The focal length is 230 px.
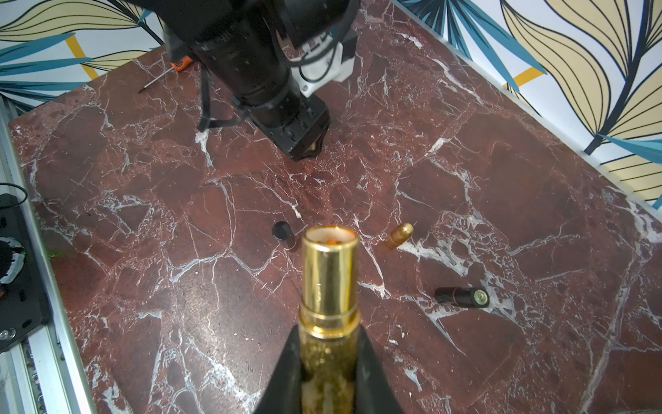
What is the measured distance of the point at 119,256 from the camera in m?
0.317

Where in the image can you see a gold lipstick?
[329, 272]

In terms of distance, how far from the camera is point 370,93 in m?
0.404

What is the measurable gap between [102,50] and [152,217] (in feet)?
1.218

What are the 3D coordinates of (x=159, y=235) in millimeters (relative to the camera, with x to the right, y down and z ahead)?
(-232, 41, 326)

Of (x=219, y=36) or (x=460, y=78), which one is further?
(x=460, y=78)

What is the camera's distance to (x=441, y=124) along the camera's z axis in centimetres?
38.3

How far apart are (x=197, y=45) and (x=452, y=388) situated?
390 millimetres

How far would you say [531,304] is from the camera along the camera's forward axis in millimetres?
294

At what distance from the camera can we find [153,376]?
0.271m

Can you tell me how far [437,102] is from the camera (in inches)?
15.63

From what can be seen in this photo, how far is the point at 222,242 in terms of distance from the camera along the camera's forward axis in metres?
0.322

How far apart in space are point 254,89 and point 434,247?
28.2cm

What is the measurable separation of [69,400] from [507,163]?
0.639 metres

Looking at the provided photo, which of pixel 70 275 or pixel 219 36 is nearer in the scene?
pixel 219 36

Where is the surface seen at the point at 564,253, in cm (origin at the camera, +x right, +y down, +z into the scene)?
(32.4, 6.2, 31.4)

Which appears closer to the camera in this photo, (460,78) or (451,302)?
(451,302)

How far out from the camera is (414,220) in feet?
1.082

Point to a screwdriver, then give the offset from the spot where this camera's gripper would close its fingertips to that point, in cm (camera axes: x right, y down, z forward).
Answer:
(164, 74), offset (-29.1, -27.1, 32.6)
